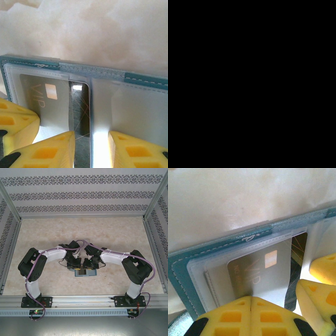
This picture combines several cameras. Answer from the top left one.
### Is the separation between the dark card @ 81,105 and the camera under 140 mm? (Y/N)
Y

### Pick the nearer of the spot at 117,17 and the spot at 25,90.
The spot at 117,17

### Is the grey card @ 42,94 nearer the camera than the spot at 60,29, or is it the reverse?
The spot at 60,29

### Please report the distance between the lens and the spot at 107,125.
~93 mm

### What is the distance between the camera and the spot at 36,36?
~93 mm

